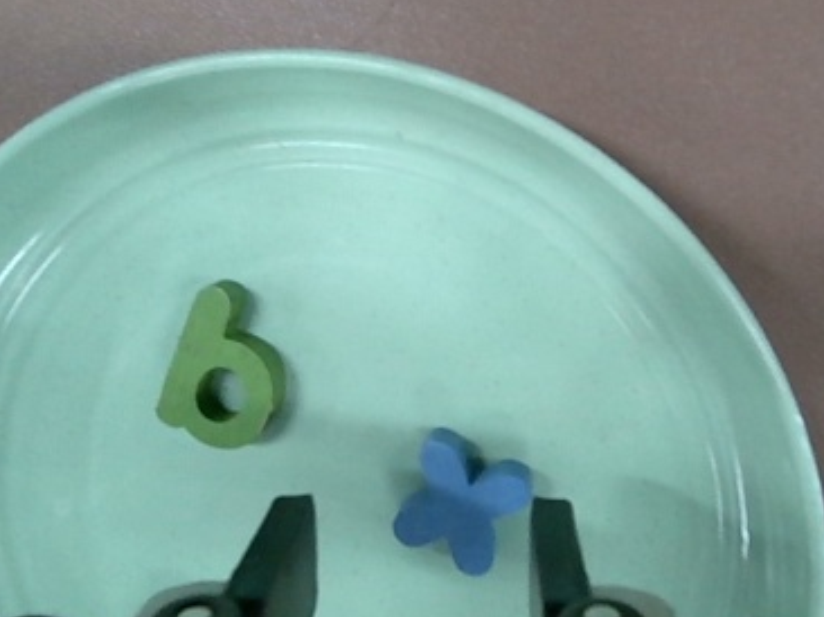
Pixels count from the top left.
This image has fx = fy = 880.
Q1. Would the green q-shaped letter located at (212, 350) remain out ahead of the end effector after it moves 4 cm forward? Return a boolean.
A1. false

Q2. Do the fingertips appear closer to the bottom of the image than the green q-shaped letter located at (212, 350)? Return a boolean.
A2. true

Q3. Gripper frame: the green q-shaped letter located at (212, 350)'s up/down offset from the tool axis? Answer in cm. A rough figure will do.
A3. 4 up

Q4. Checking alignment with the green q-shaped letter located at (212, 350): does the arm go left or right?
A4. left

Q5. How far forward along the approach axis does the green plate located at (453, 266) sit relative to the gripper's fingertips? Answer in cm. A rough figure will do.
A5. 2

